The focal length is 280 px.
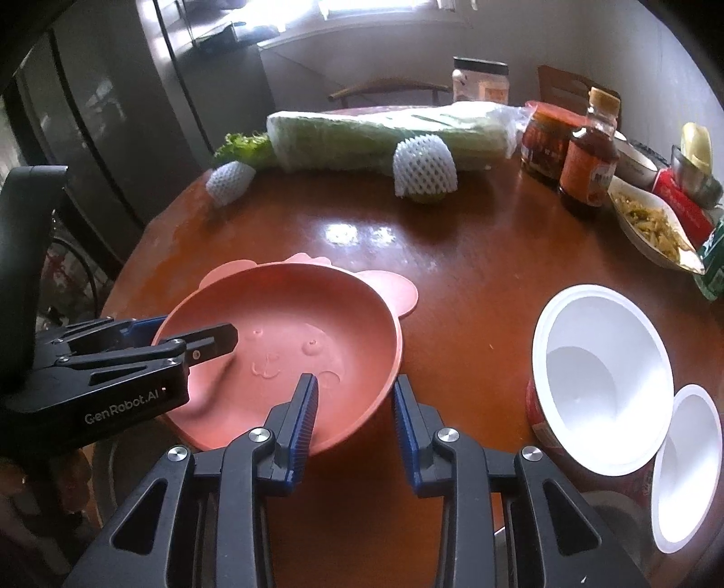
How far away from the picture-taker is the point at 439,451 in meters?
0.076

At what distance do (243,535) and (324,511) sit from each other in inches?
4.29

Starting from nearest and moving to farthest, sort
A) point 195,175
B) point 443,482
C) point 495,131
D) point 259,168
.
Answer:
point 443,482
point 495,131
point 259,168
point 195,175

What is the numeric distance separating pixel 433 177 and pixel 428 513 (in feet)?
0.825

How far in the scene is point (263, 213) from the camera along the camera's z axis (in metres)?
0.295

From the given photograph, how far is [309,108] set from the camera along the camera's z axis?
103.2cm

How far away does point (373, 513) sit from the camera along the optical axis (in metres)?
0.124

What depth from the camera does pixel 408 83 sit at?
0.850 m

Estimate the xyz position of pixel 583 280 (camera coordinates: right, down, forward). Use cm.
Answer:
(19.9, -2.5, 18.5)

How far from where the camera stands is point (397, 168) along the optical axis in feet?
0.770

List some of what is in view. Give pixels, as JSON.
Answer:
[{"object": "smaller white bowl", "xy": [688, 461]}, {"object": "red wrapper", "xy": [682, 205]}]

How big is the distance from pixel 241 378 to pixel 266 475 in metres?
0.096

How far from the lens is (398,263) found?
221mm

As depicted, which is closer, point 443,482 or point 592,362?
point 443,482

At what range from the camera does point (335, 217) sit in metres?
0.268

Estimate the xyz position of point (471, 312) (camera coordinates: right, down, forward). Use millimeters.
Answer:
(81, 2, 186)

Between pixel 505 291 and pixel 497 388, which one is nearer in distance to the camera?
pixel 497 388

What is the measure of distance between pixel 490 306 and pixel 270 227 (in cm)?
22.5
